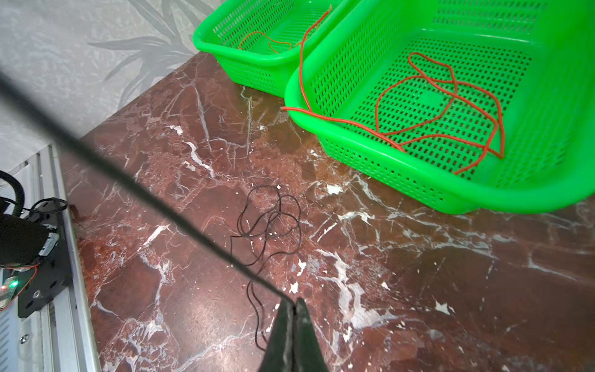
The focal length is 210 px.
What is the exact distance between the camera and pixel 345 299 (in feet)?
0.709

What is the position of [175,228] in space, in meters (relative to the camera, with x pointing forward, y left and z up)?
(0.311, 0.170, -0.057)

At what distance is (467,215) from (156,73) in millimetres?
750

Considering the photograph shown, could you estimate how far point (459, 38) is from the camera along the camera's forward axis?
349 millimetres

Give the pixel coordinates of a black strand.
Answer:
[192,225]

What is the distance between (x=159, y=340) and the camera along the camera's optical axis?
0.787ft

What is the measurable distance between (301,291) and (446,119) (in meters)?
0.284

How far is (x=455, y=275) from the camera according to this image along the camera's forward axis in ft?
0.671

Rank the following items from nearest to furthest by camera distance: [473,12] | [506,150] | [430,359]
[430,359]
[506,150]
[473,12]

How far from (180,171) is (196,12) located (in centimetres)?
48.0

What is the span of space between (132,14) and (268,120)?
452 millimetres

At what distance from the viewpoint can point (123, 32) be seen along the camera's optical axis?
1.660ft

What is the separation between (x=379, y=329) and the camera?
0.198m

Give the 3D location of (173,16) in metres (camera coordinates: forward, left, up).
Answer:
(0.550, 0.306, 0.420)

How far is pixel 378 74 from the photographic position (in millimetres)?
354

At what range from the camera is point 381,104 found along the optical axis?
0.323m

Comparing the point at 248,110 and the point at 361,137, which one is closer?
the point at 361,137

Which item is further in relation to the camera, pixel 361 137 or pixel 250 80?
pixel 250 80
